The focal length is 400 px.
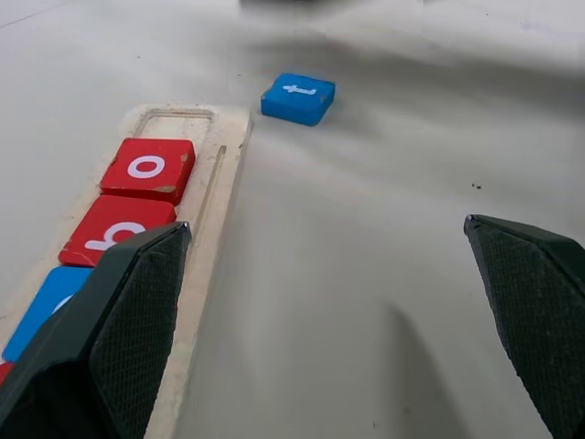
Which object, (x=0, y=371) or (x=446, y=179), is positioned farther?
(x=446, y=179)

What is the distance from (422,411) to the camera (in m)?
0.11

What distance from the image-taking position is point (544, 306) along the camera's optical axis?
0.07 m

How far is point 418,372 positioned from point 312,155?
104mm

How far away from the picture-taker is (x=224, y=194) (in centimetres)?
16.3

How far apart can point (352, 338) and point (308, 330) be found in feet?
0.04

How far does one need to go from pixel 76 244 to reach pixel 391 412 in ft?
0.38

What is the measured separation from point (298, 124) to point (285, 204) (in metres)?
0.06

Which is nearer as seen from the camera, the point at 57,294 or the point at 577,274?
the point at 577,274

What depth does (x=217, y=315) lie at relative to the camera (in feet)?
0.42

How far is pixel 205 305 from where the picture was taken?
0.13 meters

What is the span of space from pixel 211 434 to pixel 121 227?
0.250 feet

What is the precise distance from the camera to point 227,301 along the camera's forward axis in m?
0.13

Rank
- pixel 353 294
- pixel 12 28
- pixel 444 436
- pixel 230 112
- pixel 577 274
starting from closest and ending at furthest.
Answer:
pixel 577 274 → pixel 444 436 → pixel 353 294 → pixel 230 112 → pixel 12 28

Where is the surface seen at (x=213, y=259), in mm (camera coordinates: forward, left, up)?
(143, 28, -14)

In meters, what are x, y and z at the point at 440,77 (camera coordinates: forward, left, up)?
(0.229, -0.086, 0.083)

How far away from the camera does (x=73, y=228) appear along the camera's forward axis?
0.497ft

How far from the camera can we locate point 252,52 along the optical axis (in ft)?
0.81

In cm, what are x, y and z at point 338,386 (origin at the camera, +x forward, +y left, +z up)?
(11.5, -1.3, -4.8)

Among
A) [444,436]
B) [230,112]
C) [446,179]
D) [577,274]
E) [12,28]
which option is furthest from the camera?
[12,28]

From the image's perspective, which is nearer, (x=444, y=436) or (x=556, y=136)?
(x=444, y=436)

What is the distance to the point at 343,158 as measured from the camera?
182 millimetres

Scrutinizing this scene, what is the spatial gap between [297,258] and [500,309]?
72 mm
